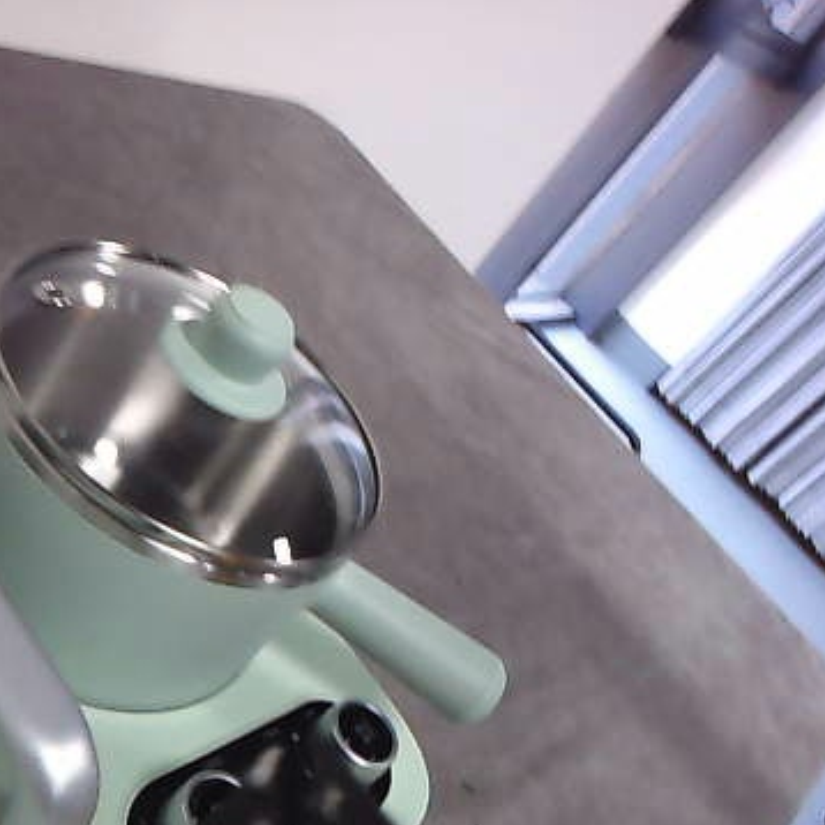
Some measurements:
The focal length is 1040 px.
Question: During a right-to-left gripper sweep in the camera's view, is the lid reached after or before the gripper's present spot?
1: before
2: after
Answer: 2

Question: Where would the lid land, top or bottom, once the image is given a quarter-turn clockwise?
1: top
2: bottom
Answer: 1

